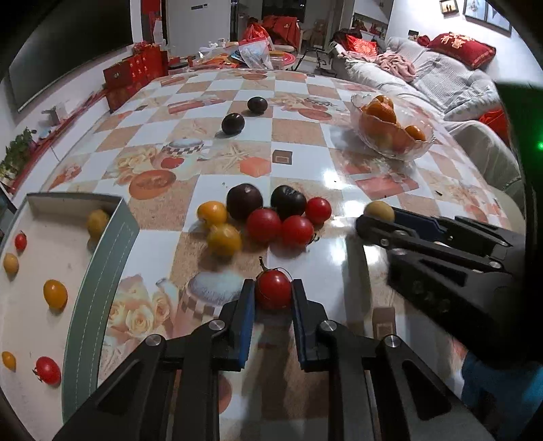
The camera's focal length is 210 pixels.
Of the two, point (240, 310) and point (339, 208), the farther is point (339, 208).
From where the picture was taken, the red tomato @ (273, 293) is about 110 mm away.
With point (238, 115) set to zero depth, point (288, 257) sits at -71 mm.
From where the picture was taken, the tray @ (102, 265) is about 100 mm away.
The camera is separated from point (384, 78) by 1054 mm.
